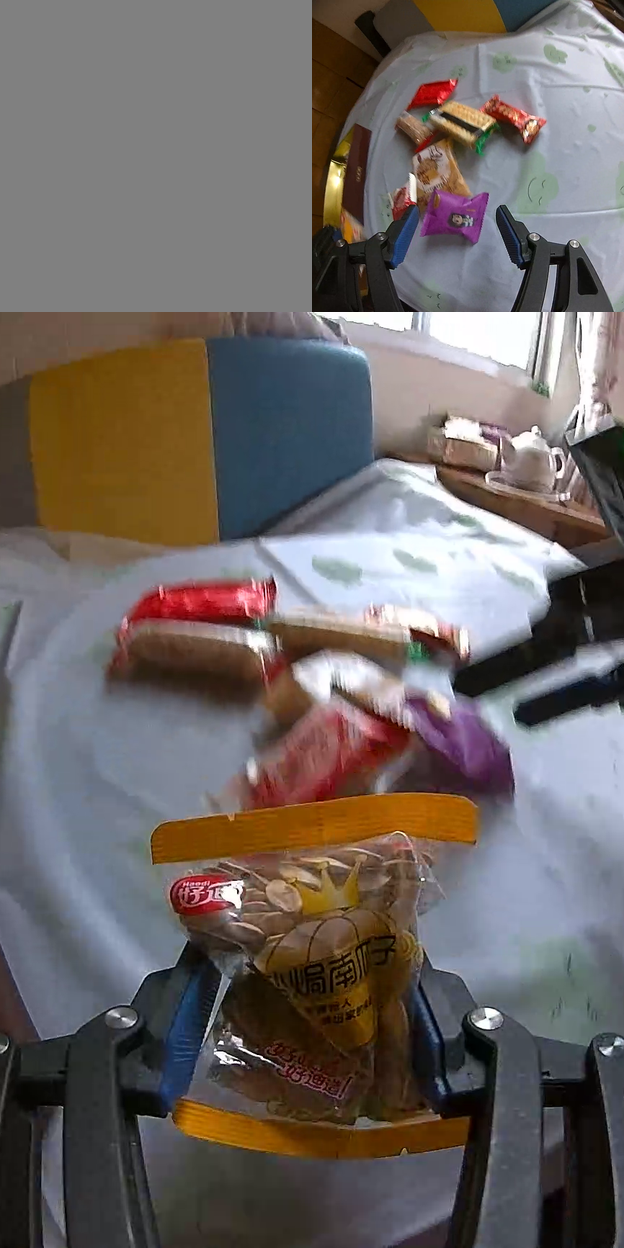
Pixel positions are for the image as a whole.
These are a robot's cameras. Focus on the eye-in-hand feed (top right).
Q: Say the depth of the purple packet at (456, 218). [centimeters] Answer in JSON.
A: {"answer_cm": 13.0}
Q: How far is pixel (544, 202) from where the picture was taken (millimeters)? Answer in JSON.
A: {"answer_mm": 129}
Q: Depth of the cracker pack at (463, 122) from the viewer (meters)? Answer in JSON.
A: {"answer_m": 0.174}
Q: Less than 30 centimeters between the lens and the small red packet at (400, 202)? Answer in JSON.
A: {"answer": true}
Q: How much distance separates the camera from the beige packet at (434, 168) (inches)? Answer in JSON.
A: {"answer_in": 6.7}
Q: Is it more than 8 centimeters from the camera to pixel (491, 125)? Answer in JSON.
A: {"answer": true}
